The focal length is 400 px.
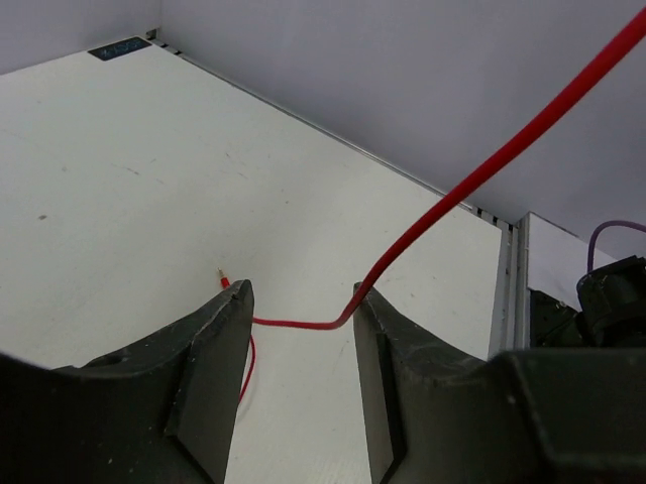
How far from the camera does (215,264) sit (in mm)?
419

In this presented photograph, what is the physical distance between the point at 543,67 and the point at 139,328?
23.89 inches

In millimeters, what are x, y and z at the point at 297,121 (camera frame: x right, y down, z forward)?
(-30, -205, 652)

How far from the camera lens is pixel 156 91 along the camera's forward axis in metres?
0.59

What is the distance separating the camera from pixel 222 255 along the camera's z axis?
42.9 cm

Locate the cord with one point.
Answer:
(485, 171)

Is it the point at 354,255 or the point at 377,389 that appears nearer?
the point at 377,389

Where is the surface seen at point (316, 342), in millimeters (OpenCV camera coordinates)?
(1, 96, 395)

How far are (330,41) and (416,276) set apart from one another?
0.40 m

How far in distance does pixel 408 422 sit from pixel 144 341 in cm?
6.1

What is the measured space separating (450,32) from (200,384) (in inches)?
24.46

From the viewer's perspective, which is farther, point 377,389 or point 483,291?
point 483,291

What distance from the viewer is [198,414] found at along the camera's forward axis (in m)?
0.09

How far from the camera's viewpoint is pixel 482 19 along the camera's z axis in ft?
1.77

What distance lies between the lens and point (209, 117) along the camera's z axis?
0.58m

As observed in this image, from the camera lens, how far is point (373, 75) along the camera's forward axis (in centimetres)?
63.5

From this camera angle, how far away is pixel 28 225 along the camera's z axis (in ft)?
1.25

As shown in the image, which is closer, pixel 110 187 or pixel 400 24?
pixel 110 187
